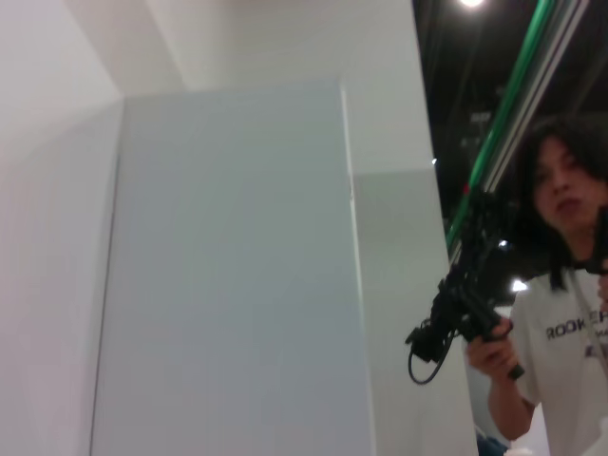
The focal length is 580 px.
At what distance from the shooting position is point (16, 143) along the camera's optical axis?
67.4 cm

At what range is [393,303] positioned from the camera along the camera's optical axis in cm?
201.0

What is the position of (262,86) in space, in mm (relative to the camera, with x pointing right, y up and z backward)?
(-61, 251, -1007)

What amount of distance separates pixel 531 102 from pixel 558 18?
68.7cm

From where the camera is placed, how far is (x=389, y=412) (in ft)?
5.94

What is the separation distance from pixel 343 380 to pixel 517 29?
422.0cm

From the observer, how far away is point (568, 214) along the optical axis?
1.13 m

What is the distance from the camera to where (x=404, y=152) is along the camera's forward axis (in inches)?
88.99

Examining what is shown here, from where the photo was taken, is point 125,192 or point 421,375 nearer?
point 125,192

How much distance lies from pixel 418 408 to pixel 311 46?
1537 mm

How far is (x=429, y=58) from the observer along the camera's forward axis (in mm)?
4805

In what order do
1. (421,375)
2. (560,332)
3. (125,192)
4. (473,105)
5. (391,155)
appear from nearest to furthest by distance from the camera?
(125,192) < (560,332) < (421,375) < (391,155) < (473,105)

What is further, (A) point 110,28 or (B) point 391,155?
(B) point 391,155

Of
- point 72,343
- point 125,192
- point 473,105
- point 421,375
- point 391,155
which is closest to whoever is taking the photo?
point 72,343

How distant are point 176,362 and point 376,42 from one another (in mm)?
1988

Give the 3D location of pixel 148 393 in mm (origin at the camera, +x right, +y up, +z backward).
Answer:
(-210, -229, -821)

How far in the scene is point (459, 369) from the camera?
1863 mm

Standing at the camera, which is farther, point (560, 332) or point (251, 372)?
point (560, 332)

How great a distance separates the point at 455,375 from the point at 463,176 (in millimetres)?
4767

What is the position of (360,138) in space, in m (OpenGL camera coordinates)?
(0.248, 0.370, -2.296)

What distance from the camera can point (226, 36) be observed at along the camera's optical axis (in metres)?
2.25

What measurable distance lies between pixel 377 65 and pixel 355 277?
69.29 inches

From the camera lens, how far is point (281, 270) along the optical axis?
2.876ft
